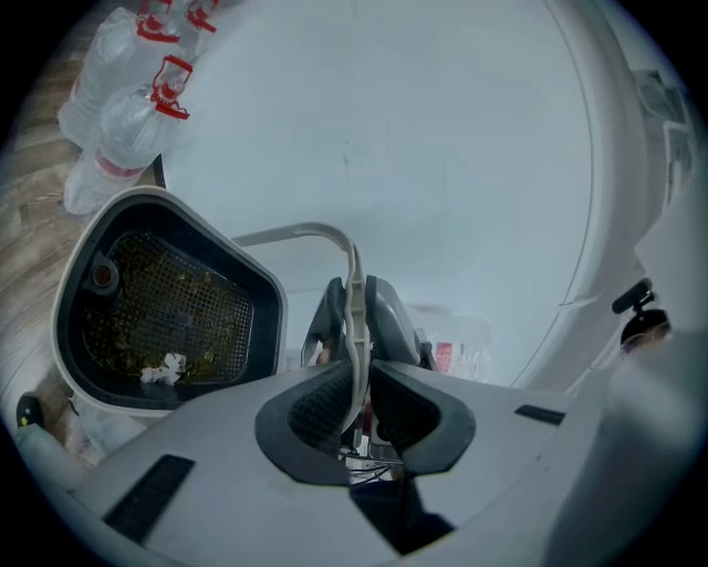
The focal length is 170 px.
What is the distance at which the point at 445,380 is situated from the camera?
72 millimetres

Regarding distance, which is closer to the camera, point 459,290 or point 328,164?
point 328,164

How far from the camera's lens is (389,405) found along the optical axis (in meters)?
0.087

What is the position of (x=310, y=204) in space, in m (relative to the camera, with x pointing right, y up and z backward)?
(-0.146, 0.249, -0.494)

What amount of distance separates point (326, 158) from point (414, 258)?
42.7 centimetres

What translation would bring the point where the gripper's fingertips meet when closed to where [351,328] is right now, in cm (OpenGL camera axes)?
(-1.1, 2.2, -0.2)

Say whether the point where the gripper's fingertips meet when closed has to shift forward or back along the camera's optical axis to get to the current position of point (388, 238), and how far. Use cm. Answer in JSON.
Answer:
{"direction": "forward", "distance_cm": 42.3}

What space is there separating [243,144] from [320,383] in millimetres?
705

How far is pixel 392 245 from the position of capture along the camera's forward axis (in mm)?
542

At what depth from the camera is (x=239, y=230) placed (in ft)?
1.775

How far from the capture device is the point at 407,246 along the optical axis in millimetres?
540

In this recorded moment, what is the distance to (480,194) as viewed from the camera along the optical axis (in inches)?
17.20

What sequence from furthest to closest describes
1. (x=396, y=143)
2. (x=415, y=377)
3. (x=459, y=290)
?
(x=459, y=290)
(x=396, y=143)
(x=415, y=377)

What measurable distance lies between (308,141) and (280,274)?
46.6 cm

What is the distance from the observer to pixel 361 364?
0.106 m

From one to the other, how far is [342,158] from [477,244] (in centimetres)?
53.4

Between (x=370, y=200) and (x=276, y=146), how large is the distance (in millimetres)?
352

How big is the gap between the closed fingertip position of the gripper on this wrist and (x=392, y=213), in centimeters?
48.1

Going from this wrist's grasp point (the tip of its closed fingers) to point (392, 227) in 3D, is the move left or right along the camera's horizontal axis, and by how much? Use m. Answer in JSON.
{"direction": "right", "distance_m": 0.108}

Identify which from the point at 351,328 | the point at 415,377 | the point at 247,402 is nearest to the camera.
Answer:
the point at 247,402

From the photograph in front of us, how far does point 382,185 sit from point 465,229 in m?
0.316

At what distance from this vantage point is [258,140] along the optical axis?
15.64 inches

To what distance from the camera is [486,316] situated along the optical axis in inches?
25.94

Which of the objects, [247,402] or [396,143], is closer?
[247,402]

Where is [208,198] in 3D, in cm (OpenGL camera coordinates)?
(-57.3, 32.5, -48.3)

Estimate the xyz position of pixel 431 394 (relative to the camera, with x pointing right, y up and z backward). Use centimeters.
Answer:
(3.4, -5.0, -6.3)

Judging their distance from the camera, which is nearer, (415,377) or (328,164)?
(415,377)
